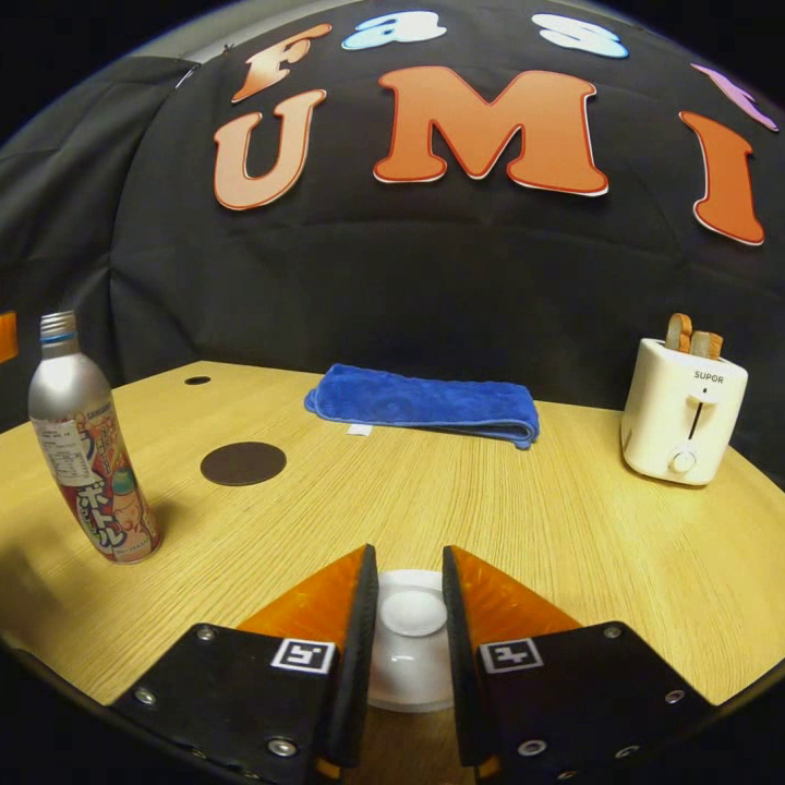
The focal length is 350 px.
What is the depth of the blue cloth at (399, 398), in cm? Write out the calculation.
Real size ≈ 32.6 cm
Edge pixels: (317, 386), (538, 419)
Size in the image = √((538 − 317)² + (419 − 386)²) = 223 px
Distance from the camera = focal length × real size ÷ size in the image = 350 × 32.6 ÷ 223 = 51.2 cm
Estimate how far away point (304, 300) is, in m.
0.584
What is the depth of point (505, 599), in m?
0.100
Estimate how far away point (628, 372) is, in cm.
48.5
